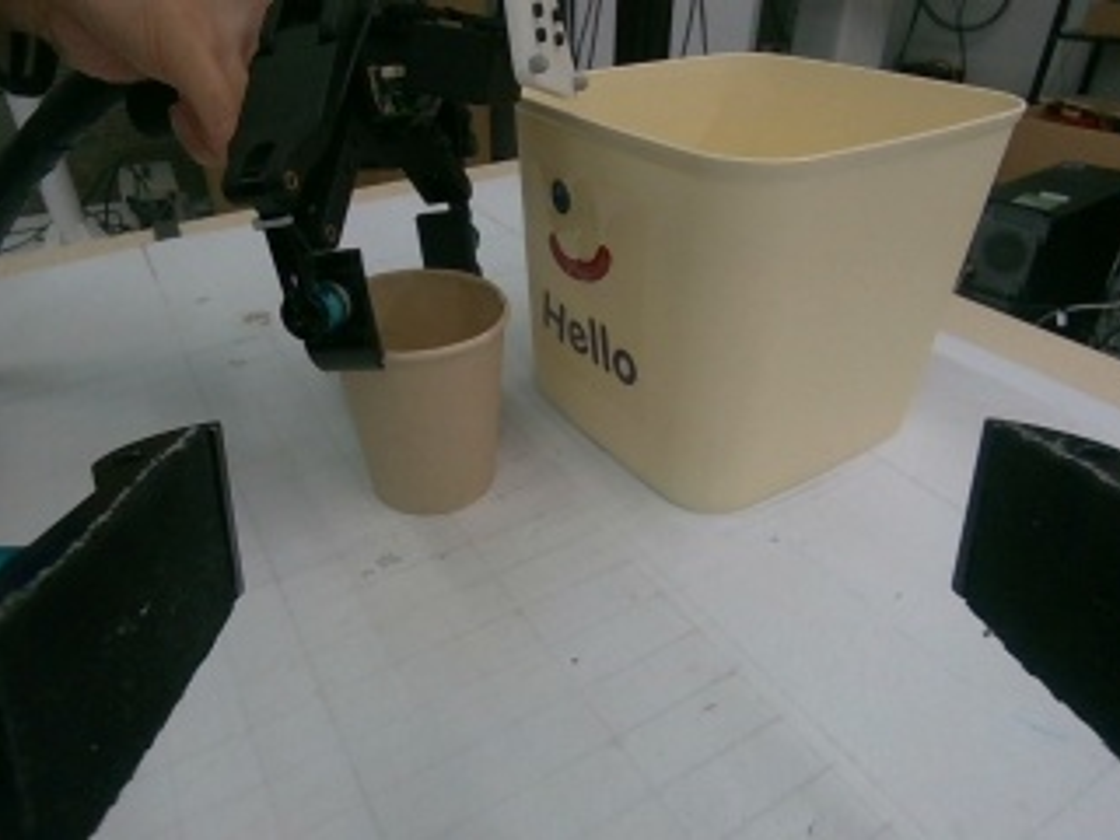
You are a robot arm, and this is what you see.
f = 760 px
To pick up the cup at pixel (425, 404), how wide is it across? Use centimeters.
5.8
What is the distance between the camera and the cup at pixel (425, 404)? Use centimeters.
27.7
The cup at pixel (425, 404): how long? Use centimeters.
10.1
